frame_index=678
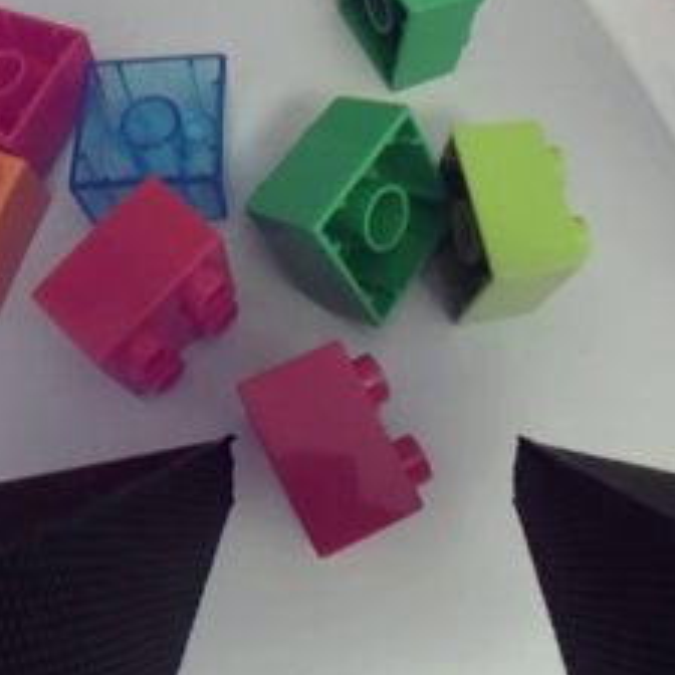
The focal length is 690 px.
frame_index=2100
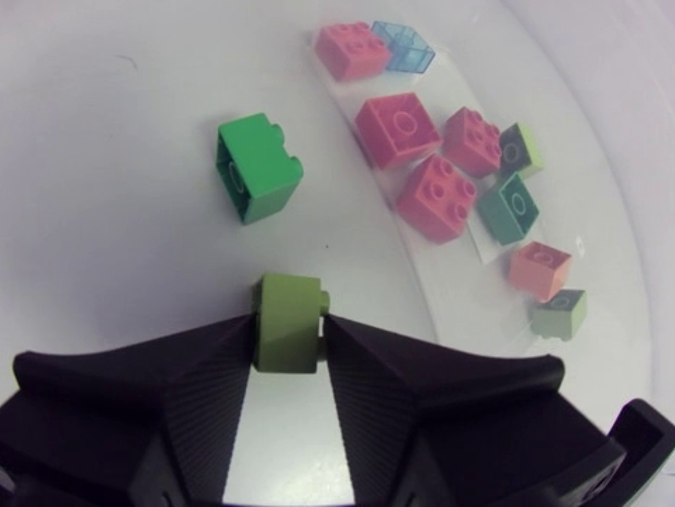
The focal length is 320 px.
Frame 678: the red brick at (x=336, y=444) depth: 109 mm.
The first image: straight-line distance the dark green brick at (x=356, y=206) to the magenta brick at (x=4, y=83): 92 mm.
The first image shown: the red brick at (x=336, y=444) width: 20 mm.
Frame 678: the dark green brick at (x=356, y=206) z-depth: 126 mm.
